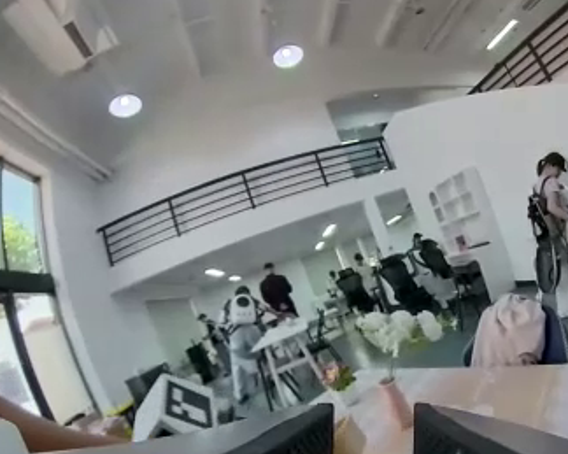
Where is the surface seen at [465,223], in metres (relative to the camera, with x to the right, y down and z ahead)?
(2.723, -0.148, 3.435)

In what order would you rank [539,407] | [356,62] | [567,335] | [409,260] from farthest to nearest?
1. [356,62]
2. [409,260]
3. [567,335]
4. [539,407]

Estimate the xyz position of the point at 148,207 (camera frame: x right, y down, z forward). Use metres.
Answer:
(-2.709, -0.432, 5.415)

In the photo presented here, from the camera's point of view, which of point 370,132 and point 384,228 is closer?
point 384,228

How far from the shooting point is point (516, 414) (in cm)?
31.0

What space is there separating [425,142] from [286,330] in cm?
374.9

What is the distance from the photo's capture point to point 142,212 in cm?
543.3

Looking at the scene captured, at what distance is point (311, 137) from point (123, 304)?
5073 millimetres

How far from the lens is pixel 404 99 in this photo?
653.2cm

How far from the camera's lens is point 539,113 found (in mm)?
1964

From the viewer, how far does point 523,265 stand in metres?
2.613

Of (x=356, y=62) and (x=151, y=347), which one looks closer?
(x=151, y=347)

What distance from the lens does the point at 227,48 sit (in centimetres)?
552.8

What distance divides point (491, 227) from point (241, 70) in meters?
6.093

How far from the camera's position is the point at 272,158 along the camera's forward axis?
5.580m

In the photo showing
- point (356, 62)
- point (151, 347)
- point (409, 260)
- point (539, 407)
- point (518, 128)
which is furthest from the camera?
point (356, 62)

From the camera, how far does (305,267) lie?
7.644 metres

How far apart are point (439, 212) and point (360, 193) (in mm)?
1674

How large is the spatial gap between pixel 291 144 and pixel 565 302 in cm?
535.0

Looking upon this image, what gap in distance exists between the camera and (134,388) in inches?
150.74

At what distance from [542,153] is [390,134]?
3.336 m

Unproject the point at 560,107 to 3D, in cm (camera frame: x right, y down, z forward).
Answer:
(261.8, -141.6, 170.2)

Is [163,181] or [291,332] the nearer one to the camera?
[291,332]
